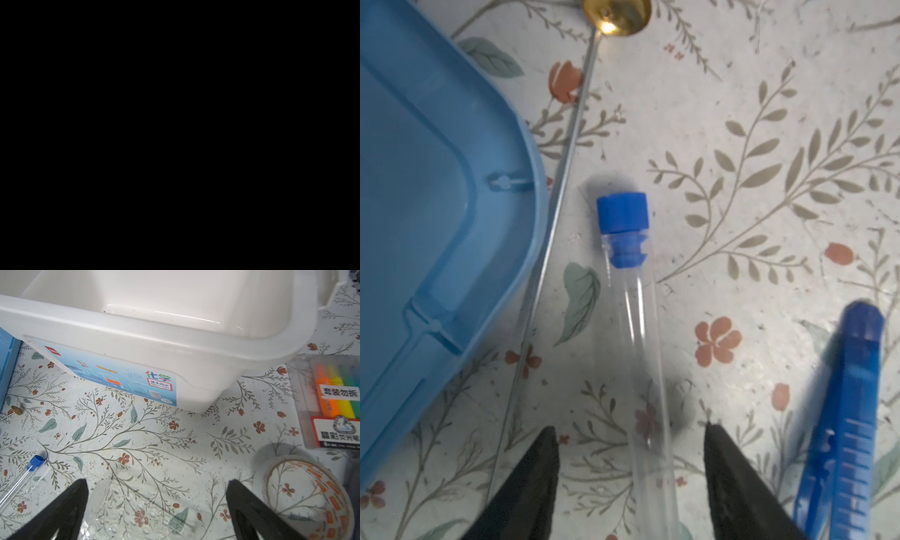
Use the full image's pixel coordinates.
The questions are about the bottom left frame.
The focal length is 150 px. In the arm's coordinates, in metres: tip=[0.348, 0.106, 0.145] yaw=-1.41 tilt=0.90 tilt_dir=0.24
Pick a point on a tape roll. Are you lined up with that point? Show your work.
Tape roll: pixel (302, 494)
Going straight down, the gripper lands at: (165, 480)
Gap right in the picture ≈ 0.174 m
Gap up in the picture ≈ -0.016 m
Picture right, in the arm's axes = (cos(yaw), sin(yaw)) = (cos(-1.41), sin(-1.41)) = (0.160, -0.987)
Picture up, in the arm's axes = (-sin(yaw), cos(yaw)) = (0.987, 0.160)
Move = gap right × picture right + gap up × picture up = 0.174 × (0.160, -0.987) + (-0.016) × (0.987, 0.160) = (0.012, -0.174) m
Target = tip + move = (0.348, 0.106) + (0.012, -0.174) = (0.360, -0.068) m
Length of the move = √(0.012² + (-0.174)²) = 0.174 m
Lined up (within 0.02 m)? 0.174 ≥ 0.02, so no
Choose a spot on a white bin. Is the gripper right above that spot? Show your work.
White bin: pixel (160, 339)
Going straight down, the gripper lands at: (165, 480)
Gap right in the picture ≈ 0.007 m (as if seen from straight overhead; perspective puts the point's pixel left of the landing spot)
Gap up in the picture ≈ 0.074 m
Picture right, in the arm's axes = (cos(yaw), sin(yaw)) = (cos(-1.41), sin(-1.41)) = (0.160, -0.987)
Picture up, in the arm's axes = (-sin(yaw), cos(yaw)) = (0.987, 0.160)
Move = gap right × picture right + gap up × picture up = 0.007 × (0.160, -0.987) + 0.074 × (0.987, 0.160) = (0.074, 0.005) m
Target = tip + move = (0.348, 0.106) + (0.074, 0.005) = (0.422, 0.111) m
Length of the move = √(0.074² + 0.005²) = 0.074 m
Lined up (within 0.02 m)? 0.074 ≥ 0.02, so no
